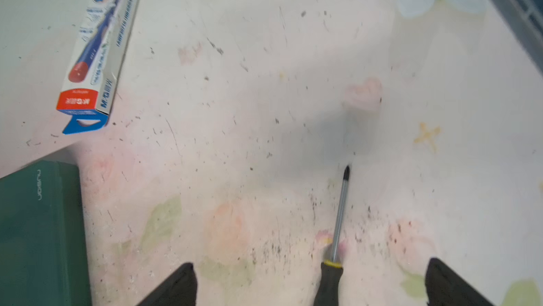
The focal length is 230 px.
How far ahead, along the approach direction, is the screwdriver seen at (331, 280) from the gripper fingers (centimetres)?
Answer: I'd say 5.3 cm.
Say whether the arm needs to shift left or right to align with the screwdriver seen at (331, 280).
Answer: Going by the photo, right.
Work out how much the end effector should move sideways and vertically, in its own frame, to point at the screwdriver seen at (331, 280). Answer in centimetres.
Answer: Go 1.7 cm right and 8.8 cm down.
